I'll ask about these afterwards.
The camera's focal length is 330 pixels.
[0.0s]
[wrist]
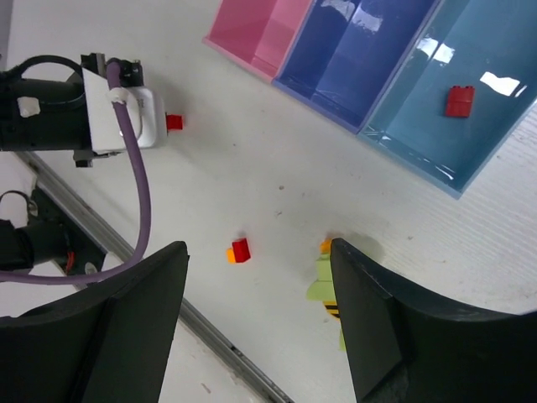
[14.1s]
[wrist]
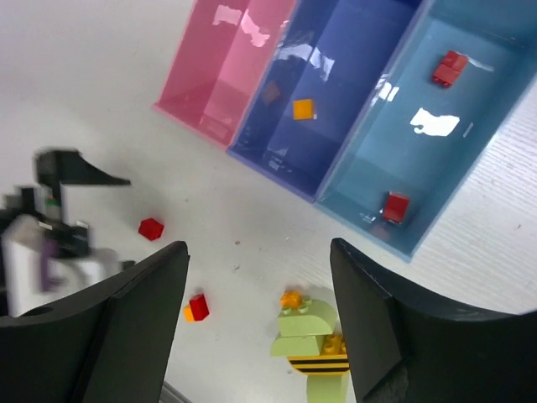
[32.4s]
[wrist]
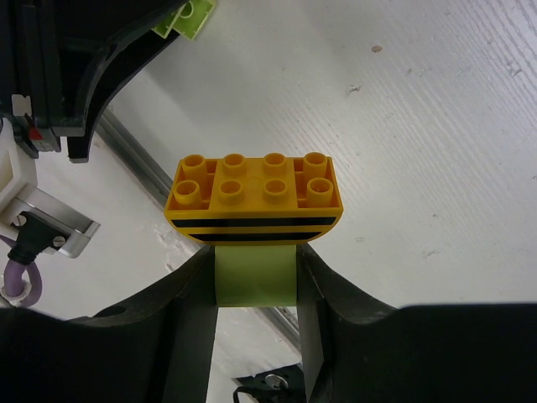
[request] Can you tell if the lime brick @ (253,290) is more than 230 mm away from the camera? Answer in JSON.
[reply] {"value": false}
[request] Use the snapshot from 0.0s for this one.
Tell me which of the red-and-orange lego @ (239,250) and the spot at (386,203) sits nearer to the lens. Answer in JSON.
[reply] {"value": "spot at (386,203)"}
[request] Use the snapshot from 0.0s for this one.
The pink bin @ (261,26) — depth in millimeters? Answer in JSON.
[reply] {"value_mm": 306}
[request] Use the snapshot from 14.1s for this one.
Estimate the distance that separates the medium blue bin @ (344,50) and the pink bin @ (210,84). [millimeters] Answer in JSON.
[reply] {"value_mm": 124}
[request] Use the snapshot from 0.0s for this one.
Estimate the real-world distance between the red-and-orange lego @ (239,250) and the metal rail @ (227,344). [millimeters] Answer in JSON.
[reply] {"value_mm": 139}
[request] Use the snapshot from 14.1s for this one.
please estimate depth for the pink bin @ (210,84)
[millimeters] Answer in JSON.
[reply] {"value_mm": 310}
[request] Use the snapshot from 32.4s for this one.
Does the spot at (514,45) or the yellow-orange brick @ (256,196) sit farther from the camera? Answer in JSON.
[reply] {"value": "spot at (514,45)"}
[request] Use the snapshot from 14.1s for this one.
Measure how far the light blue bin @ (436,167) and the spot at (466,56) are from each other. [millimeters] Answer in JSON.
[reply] {"value_mm": 82}
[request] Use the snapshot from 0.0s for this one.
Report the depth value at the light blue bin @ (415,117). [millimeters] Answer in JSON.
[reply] {"value_mm": 264}
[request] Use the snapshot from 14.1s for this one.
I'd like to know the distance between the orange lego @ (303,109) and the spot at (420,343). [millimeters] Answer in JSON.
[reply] {"value_mm": 248}
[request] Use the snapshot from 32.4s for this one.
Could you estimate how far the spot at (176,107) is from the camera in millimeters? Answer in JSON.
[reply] {"value_mm": 276}
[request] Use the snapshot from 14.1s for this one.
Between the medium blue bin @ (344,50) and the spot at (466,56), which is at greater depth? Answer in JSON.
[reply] {"value": "medium blue bin @ (344,50)"}
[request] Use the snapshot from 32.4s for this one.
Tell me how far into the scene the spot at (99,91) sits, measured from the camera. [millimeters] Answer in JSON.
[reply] {"value_mm": 215}
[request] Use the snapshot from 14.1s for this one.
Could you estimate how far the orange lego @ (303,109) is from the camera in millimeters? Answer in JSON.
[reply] {"value_mm": 284}
